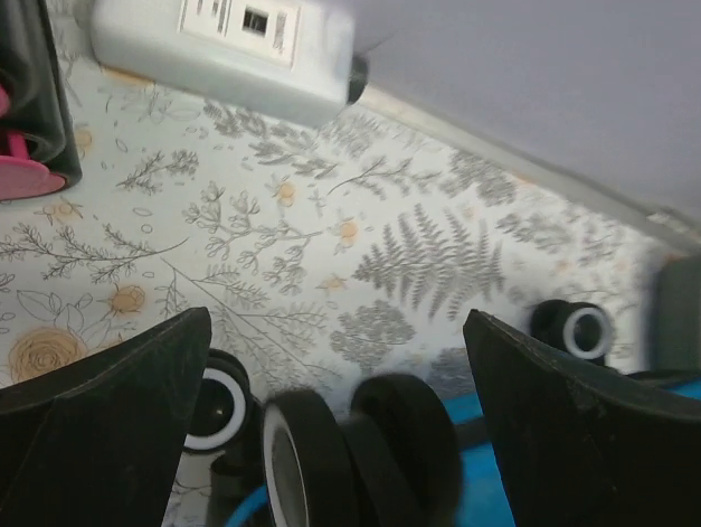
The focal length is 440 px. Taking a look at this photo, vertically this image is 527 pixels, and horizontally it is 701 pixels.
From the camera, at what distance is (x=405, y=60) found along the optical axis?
355 millimetres

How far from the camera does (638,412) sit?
66 millimetres

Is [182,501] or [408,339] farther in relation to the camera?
[408,339]

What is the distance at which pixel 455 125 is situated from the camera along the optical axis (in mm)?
406

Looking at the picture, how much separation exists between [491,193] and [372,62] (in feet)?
0.53

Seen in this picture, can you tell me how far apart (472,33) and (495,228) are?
173mm

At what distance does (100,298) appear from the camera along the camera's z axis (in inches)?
10.69

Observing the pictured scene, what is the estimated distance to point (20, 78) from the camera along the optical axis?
0.449 feet

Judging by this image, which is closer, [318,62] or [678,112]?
[318,62]

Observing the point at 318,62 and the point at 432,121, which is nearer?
the point at 318,62

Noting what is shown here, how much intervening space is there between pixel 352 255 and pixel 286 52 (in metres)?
0.15

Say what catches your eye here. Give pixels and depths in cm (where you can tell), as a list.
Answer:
- grey power block (228, 39): 27.3 cm
- black wheels (329, 453)

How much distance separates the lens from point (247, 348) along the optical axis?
30.8 centimetres

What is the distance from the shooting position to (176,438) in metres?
0.12

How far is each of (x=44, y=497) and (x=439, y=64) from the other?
1.216 feet

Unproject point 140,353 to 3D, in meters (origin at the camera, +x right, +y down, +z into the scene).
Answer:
(-0.049, 0.021, 0.100)

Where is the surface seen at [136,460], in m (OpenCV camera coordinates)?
(-0.048, 0.044, 0.097)

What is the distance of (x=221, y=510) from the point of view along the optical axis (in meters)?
0.28
